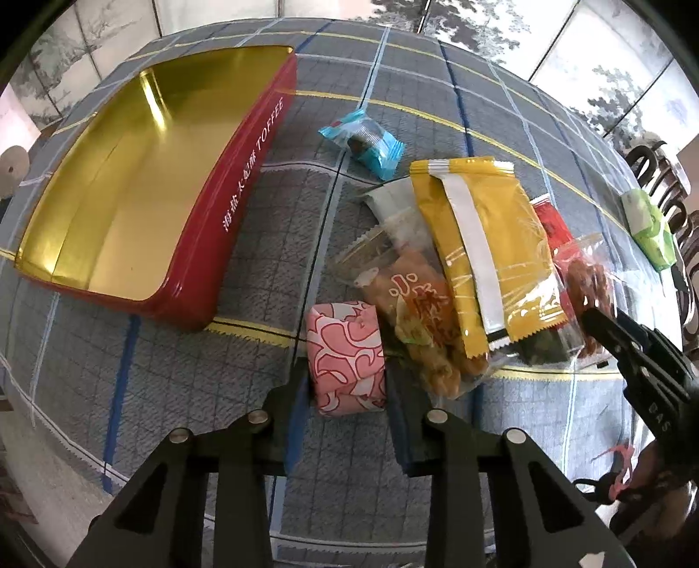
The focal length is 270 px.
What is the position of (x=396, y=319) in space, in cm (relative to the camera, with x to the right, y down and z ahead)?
(2.2, 1.1, 12.4)

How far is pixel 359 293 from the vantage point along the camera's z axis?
0.471 feet

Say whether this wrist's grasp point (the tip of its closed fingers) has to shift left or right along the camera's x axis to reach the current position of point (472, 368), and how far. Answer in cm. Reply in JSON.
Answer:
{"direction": "right", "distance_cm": 5.9}

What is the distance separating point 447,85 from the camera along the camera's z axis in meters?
0.24

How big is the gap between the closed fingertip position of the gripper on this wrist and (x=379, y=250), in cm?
6.1

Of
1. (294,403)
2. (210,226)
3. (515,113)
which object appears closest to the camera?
(294,403)

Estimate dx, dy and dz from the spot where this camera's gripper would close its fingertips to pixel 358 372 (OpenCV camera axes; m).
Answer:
(0.005, -0.004, -0.024)

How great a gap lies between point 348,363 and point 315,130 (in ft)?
0.57

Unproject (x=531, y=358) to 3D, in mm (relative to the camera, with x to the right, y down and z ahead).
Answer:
(119, 40, 143)

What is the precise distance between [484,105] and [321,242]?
0.942 feet

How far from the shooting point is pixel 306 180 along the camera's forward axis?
162 millimetres

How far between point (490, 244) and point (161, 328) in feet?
0.58

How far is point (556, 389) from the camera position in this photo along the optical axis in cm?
14.3

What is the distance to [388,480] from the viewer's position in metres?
0.11

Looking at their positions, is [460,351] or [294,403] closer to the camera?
[294,403]

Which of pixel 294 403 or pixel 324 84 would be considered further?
pixel 324 84

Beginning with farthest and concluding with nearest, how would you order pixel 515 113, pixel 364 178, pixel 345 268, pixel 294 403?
pixel 515 113 > pixel 364 178 > pixel 345 268 > pixel 294 403

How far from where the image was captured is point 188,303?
102 millimetres

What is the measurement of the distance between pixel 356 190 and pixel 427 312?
9.3cm

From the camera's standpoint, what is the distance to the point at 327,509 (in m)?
0.10

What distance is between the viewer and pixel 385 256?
133 mm

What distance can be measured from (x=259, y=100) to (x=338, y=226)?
0.09 m

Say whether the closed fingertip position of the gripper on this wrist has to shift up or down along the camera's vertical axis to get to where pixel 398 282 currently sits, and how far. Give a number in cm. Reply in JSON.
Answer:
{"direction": "up", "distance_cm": 4.2}

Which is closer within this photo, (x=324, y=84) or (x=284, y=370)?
(x=284, y=370)

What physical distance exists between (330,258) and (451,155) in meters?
0.14

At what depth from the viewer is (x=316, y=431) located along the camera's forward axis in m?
0.12

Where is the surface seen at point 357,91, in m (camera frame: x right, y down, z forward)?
(0.009, -0.199, 0.206)
